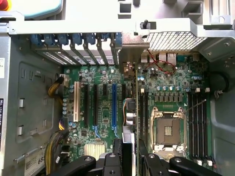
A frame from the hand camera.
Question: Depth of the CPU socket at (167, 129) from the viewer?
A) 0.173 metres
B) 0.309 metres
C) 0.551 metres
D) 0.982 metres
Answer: B) 0.309 metres

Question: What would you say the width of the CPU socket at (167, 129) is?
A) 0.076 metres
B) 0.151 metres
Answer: A) 0.076 metres

